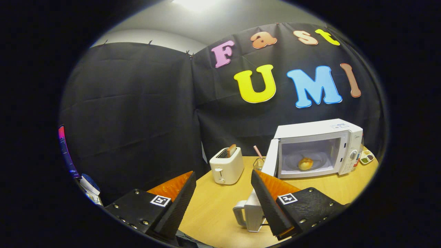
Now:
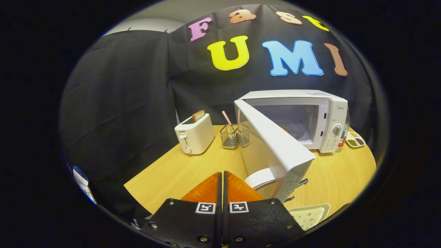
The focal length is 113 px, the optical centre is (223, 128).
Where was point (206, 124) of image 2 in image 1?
[238, 157]
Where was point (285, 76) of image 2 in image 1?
[309, 107]
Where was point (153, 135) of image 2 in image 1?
[178, 162]
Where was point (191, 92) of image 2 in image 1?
[218, 122]
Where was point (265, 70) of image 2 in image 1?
[290, 102]
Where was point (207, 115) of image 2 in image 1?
[239, 148]
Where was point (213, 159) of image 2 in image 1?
[246, 189]
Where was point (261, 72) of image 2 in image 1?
[287, 104]
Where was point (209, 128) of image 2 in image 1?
[240, 161]
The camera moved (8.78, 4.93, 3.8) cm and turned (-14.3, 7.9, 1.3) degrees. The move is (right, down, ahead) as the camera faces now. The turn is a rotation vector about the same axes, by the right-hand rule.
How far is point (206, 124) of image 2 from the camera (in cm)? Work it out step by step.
In image 1: (238, 157)
Lens distortion: too large to triangulate
Depth by eye ≈ 55.2 cm
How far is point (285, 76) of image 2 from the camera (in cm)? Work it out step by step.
In image 1: (309, 107)
Lens distortion: too large to triangulate
Depth by eye ≈ 54.3 cm
